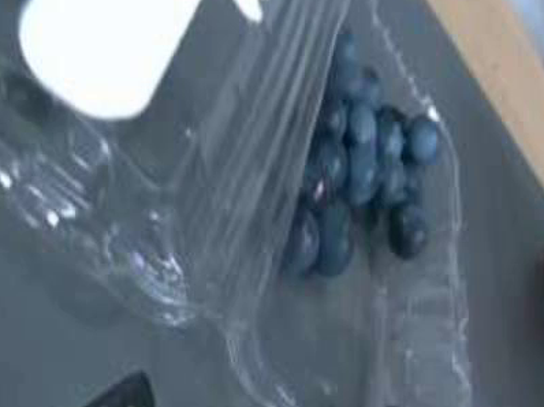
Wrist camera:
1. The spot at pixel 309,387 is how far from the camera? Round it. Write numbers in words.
Twenty-three centimetres.
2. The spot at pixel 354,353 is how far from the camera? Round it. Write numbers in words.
Twenty-six centimetres.
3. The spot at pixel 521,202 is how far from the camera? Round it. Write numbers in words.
Fifty-two centimetres.
